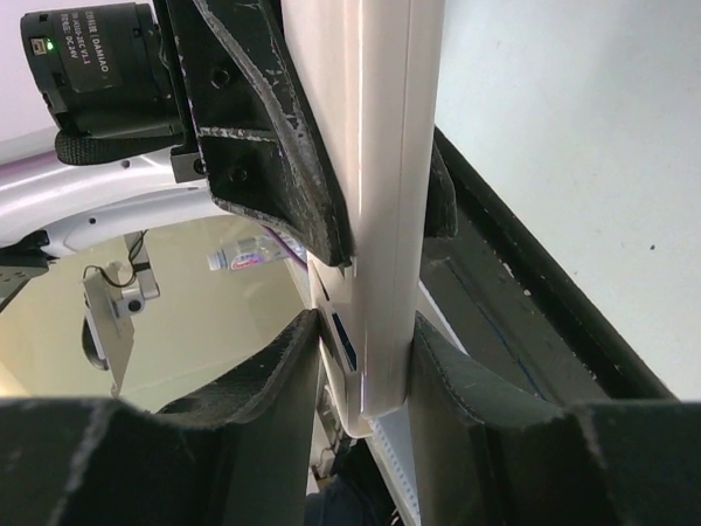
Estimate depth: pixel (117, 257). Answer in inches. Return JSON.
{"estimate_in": 35.2}
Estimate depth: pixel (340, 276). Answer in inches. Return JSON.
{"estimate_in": 4.2}
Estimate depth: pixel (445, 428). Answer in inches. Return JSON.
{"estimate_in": 2.7}
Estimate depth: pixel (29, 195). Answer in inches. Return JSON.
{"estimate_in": 12.5}
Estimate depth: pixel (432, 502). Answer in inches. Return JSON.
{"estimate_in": 3.3}
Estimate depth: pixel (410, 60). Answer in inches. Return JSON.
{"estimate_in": 2.8}
